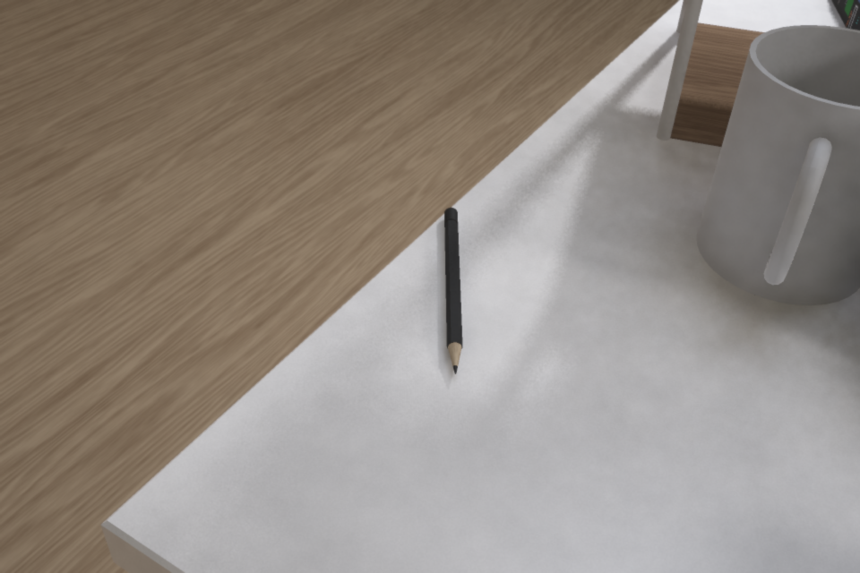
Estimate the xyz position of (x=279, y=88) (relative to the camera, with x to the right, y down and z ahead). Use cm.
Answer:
(-38.3, -50.3, 225.2)

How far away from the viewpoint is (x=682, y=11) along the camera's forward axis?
2.333 ft

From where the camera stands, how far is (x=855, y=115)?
0.394m

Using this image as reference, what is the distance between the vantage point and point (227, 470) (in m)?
0.369

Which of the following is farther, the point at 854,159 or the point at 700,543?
the point at 854,159

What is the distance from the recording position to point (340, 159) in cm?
200.3

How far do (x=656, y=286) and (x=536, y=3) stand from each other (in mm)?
2429

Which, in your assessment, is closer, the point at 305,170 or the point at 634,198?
the point at 634,198

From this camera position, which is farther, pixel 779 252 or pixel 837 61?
pixel 837 61

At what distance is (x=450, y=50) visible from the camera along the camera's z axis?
2.454 meters

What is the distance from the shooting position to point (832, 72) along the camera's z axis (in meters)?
0.472

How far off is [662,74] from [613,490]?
0.394m

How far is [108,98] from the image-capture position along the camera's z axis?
7.148 feet

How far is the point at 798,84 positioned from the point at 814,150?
0.102 metres

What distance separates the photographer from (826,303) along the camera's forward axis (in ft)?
1.527

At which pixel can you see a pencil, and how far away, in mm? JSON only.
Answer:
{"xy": [452, 287], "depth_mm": 454}

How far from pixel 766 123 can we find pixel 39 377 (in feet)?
4.369

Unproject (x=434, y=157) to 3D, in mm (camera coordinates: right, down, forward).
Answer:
(11, -296, 2026)
